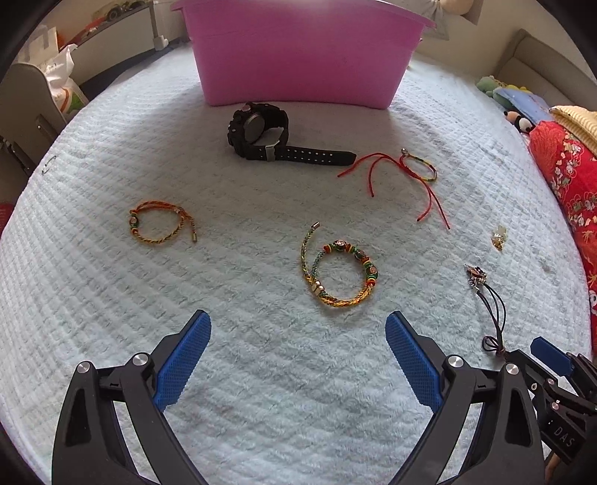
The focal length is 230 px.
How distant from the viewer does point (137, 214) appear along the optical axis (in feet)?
0.597

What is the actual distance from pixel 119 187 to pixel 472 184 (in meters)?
0.445

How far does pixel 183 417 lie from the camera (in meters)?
0.108

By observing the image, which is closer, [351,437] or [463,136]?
[351,437]

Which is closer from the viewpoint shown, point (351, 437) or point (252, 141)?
point (351, 437)

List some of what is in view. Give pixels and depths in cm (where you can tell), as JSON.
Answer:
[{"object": "pale blue blanket", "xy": [111, 283], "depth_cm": 14.8}, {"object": "black watch", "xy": [261, 130], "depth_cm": 23.6}, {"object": "pink tub", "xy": [302, 56], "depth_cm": 22.1}, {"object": "orange braided bracelet", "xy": [161, 221]}, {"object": "beaded braided bracelet", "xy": [341, 272]}, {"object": "red cord bracelet", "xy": [414, 172]}]

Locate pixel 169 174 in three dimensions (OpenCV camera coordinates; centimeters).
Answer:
(-13.8, -8.1, 20.9)

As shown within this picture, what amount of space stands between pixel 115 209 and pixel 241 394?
0.717 ft

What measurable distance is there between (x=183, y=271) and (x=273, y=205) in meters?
0.093

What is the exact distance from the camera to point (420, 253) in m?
0.178

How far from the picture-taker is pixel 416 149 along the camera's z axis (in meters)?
0.255

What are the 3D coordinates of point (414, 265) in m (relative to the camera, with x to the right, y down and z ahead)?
(0.096, 0.013, 0.173)

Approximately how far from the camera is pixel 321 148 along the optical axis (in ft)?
0.772

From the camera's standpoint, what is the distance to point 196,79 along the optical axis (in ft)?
1.136

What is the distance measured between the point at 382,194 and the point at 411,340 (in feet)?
0.509

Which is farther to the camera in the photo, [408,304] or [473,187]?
[473,187]

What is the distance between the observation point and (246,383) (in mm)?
126

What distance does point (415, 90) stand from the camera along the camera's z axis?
0.394m
